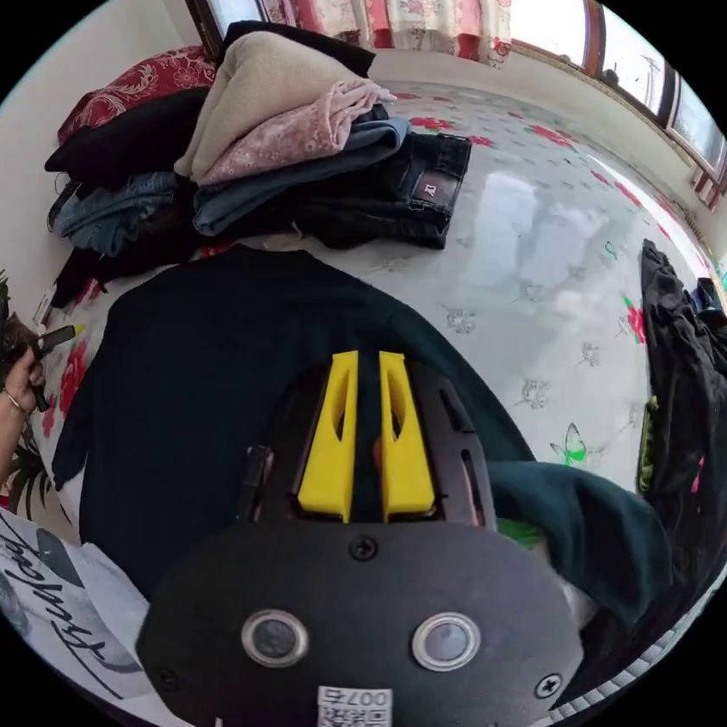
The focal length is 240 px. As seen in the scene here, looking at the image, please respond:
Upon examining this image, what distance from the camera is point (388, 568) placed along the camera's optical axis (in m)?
0.041

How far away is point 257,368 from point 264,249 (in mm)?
230

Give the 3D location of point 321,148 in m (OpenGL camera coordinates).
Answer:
(-0.046, 0.248, -0.209)

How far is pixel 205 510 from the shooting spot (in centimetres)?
23.5

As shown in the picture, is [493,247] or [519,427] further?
[493,247]

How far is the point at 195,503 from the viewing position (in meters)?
0.238

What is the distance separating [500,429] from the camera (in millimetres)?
247

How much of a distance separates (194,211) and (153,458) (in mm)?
465

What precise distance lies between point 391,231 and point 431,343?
176 mm

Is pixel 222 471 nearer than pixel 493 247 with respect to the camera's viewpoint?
Yes

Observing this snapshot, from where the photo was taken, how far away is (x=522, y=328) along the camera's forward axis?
0.956 feet

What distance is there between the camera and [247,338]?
31.4 cm

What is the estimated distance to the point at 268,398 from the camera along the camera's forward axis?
0.280 metres

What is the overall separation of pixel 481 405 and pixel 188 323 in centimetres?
44.8

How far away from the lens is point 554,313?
0.294 meters

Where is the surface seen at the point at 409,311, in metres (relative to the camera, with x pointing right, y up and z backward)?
(0.057, 0.064, -0.293)

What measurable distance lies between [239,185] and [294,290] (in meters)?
0.204

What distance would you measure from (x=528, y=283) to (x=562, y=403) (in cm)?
18.8

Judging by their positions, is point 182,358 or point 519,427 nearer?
point 519,427

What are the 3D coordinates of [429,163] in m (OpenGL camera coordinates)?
(0.123, 0.358, -0.336)

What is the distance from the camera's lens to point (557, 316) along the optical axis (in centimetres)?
29.3
